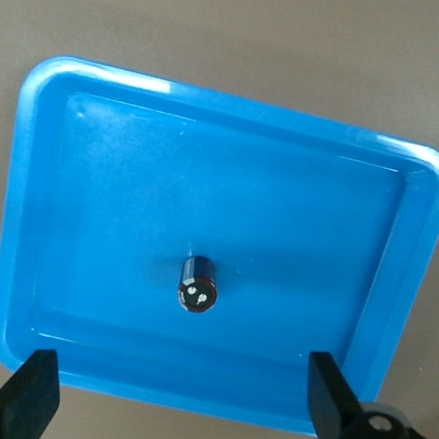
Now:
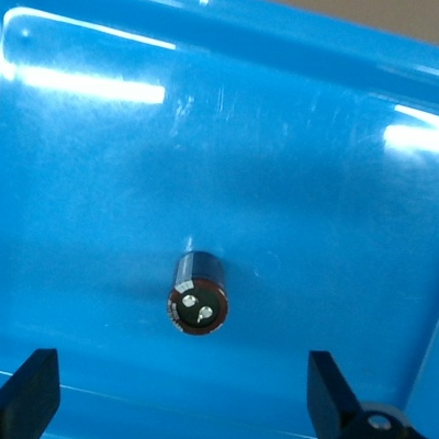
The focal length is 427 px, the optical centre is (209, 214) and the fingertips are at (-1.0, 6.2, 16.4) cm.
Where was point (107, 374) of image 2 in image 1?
[132, 339]
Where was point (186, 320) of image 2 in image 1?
[189, 303]
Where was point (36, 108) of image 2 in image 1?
[88, 159]
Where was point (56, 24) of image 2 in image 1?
[102, 103]
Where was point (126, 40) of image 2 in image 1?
[149, 113]
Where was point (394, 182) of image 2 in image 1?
[333, 209]
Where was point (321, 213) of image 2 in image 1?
[283, 230]
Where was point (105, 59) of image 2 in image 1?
[135, 127]
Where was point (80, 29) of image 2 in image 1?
[118, 105]
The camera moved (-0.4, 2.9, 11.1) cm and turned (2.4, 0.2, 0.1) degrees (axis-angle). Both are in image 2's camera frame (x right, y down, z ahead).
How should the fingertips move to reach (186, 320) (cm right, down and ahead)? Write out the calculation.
Same point in image 1: (189, 303)
Lens distortion: small
Corrected for the turn = (189, 303) rotated by (-2.4, -0.2, -0.1) degrees = (187, 322)
Disparity in y = 322 - 320 = 2 px, too small to triangulate
Depth: about 21.0 cm
Right of the camera = (x - centre x) * depth / focal length = (186 - 209) * 21.0 / 427 = -1.1 cm
Down from the camera = (y - centre y) * depth / focal length = (320 - 214) * 21.0 / 427 = 5.2 cm
Offset = (right, down, depth) - fingertips = (-1.1, 5.2, 21.0) - (-1.0, 6.2, 16.4) = (-0.1, -1.0, 4.6) cm
If I closed now, would that point be between the fingertips? no
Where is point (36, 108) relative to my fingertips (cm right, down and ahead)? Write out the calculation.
Same point in image 1: (88, 159)
Lens distortion: small
Corrected for the turn = (88, 159) rotated by (-2.4, -0.2, -0.1) degrees = (87, 177)
Disparity in y = 177 - 108 = 69 px
Pixels from centre = 177 - 214 = -37 px
Depth = (focal length * move down - pixels from centre * move ahead) / disparity = (427 * 2.9 - (-37) * 11.1) / 69 = (1238.3 - (-410.7)) / 69 = 1649 / 69 = 23.9 cm
Right of the camera = (x - centre x) * depth / focal length = (36 - 209) * 23.9 / 427 = -9.7 cm
Down from the camera = (y - centre y) * depth / focal length = (108 - 214) * 23.9 / 427 = -5.9 cm
Offset = (right, down, depth) - fingertips = (-9.7, -5.9, 23.9) - (-1.0, 6.2, 16.4) = (-8.7, -12.1, 7.5) cm
If I closed now, would that point be between the fingertips? no
